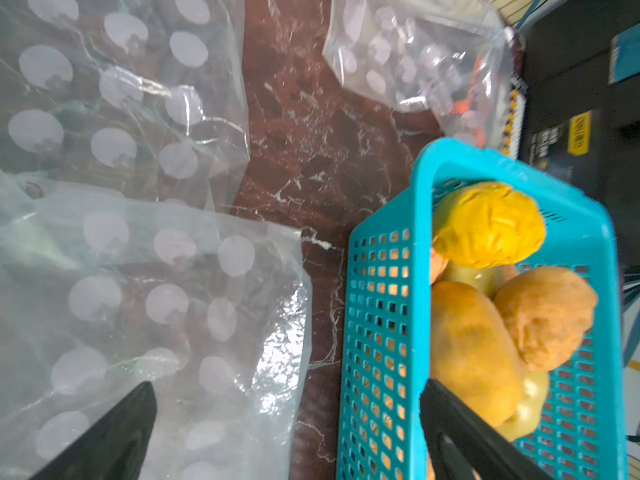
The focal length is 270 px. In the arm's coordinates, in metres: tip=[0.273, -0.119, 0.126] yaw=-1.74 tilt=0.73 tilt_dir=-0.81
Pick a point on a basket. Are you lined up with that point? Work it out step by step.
Basket: at (575, 445)
Going straight down, the gripper lands at: (215, 327)
Offset right in the image ≈ 0.309 m
Offset up in the image ≈ -0.116 m
Image right, in the arm's axes = (cos(yaw), sin(yaw)) = (cos(-1.74), sin(-1.74)) = (-0.168, -0.986)
Image up, in the arm's axes = (-sin(yaw), cos(yaw)) = (0.986, -0.168)
Move = offset right · image right + offset up · image up = 0.309 · (-0.168, -0.986) + (-0.116) · (0.986, -0.168) = (-0.166, -0.285) m
Goal = tip + move = (0.273, -0.119) + (-0.166, -0.285) = (0.107, -0.404) m
Distance to move = √((-0.166)² + (-0.285)²) = 0.330 m
Lined up (within 0.02 m)? 0.330 ≥ 0.02, so no
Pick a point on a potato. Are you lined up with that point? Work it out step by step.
Potato: at (546, 302)
Going straight down, the gripper lands at: (215, 327)
Offset right in the image ≈ 0.216 m
Offset up in the image ≈ 0.015 m
Image right, in the arm's axes = (cos(yaw), sin(yaw)) = (cos(-1.74), sin(-1.74)) = (-0.168, -0.986)
Image up, in the arm's axes = (-sin(yaw), cos(yaw)) = (0.986, -0.168)
Move = offset right · image right + offset up · image up = 0.216 · (-0.168, -0.986) + 0.015 · (0.986, -0.168) = (-0.021, -0.215) m
Goal = tip + move = (0.273, -0.119) + (-0.021, -0.215) = (0.252, -0.334) m
Distance to move = √((-0.021)² + (-0.215)²) = 0.216 m
Lined up (within 0.02 m)? 0.216 ≥ 0.02, so no
